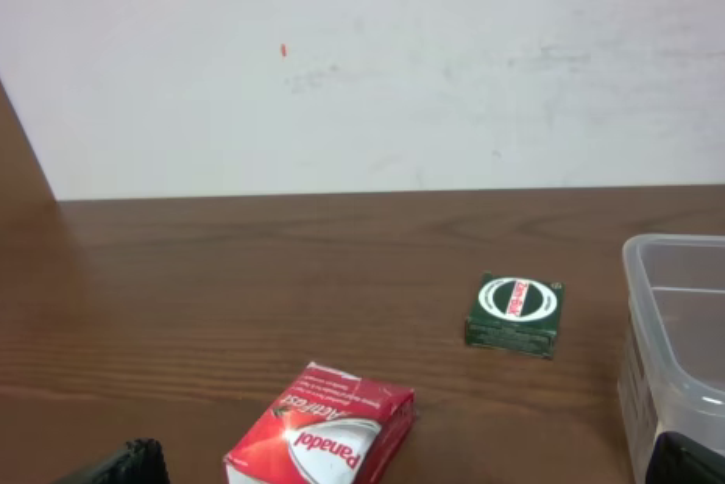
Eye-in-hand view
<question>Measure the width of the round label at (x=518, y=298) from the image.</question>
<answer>5.5 centimetres</answer>
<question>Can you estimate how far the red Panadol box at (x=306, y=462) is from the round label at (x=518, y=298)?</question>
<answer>19.4 centimetres</answer>
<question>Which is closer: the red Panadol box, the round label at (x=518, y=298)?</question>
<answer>The red Panadol box</answer>
